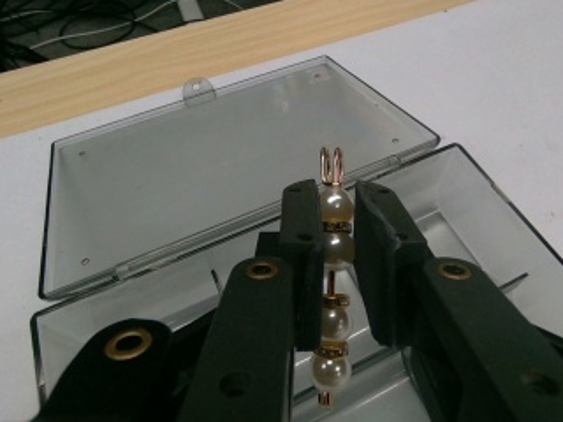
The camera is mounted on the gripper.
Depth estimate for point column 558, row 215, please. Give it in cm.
Somewhere near 19.1cm.

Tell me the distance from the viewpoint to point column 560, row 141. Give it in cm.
The camera is 21.6cm from point column 560, row 141.

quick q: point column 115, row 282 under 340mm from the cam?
yes

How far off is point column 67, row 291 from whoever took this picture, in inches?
5.9in, roughly.

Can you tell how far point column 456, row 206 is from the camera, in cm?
That's 18.1cm.

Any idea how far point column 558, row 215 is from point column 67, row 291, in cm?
Somewhere around 23.2cm.

